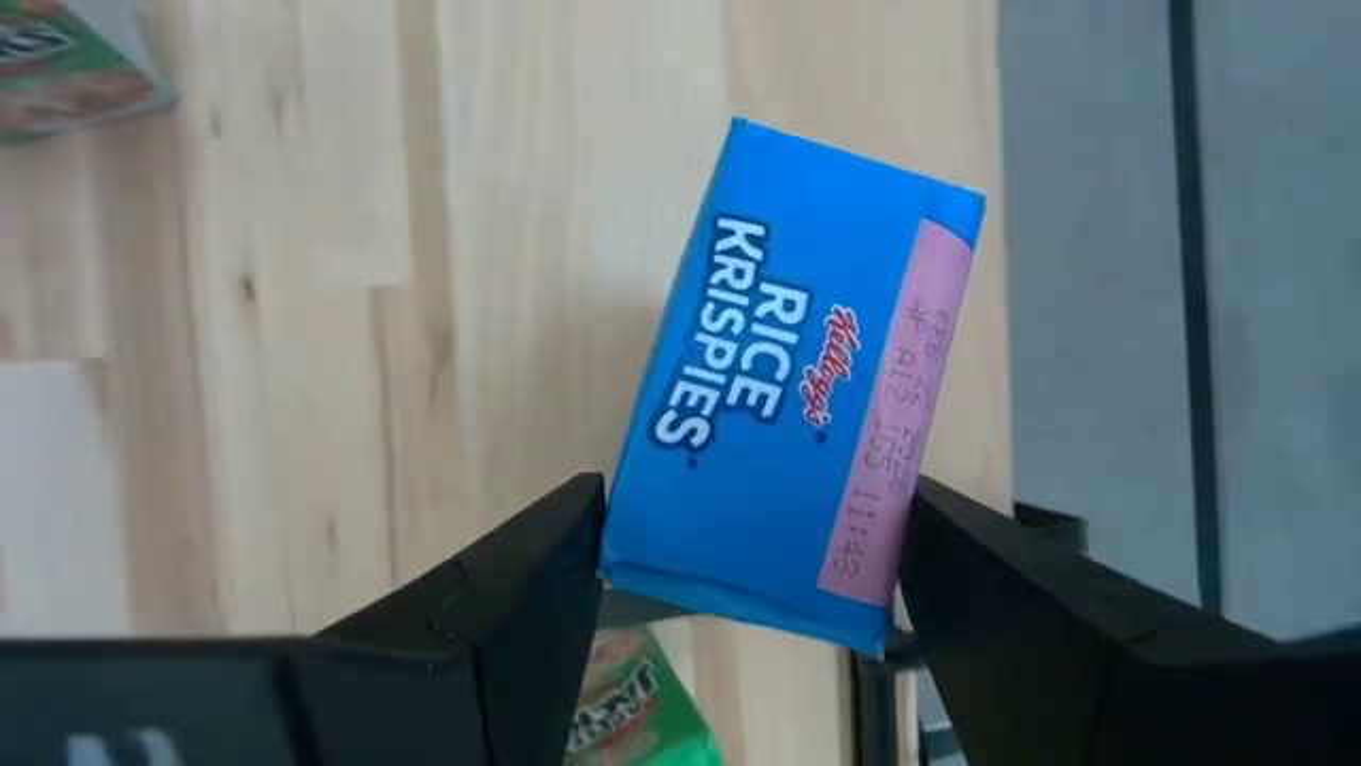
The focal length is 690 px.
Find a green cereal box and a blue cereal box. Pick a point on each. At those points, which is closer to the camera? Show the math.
Green cereal box: at (81, 77), depth ≈ 26.5 cm
Blue cereal box: at (796, 369), depth ≈ 9.9 cm
Depths: 9.9 < 26.5
Closer to the camera: blue cereal box
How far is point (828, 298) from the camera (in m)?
0.101
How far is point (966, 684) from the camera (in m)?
0.083
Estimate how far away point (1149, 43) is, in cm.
144.1
